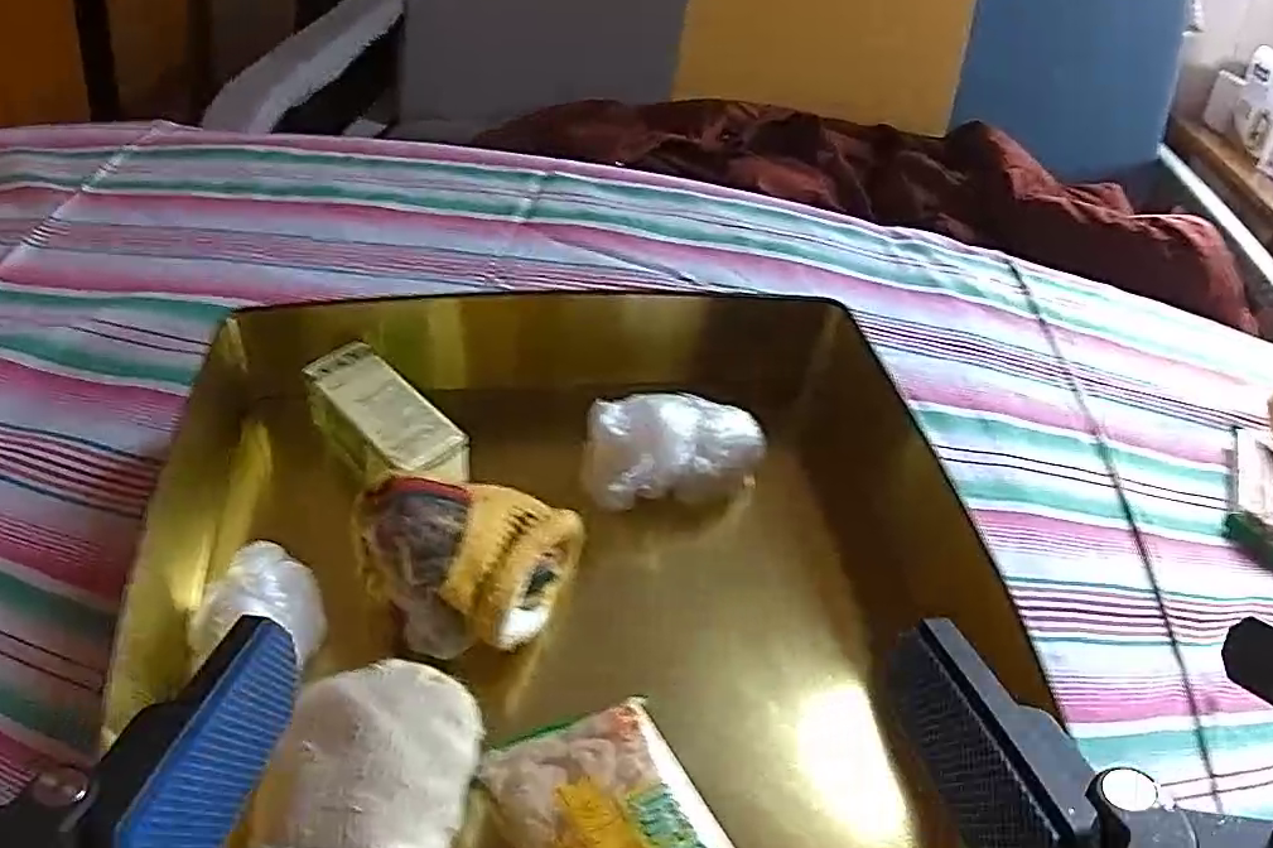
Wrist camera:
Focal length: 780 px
To centre the gold tray at <859, 425> in a zoomed-in view, which direction should the image itself be dragged, right or left?
Left
Supposing the image were spun a quarter turn four times, would the white wad lie to the right or left of the cream cloth roll?
Right
A mislabeled point sits on the cream cloth roll although it was supposed to mark the white wad. Is the mistake an offset to the left or right?
Left
If the true camera distance of the white wad were mistakenly recorded as the distance of the cream cloth roll, would the recorded value for the cream cloth roll be too high or too low?
Too high
If you index the photo as a matrix with rows counted from the top, does the yellow pouch sit in a later row than the cream cloth roll?
No
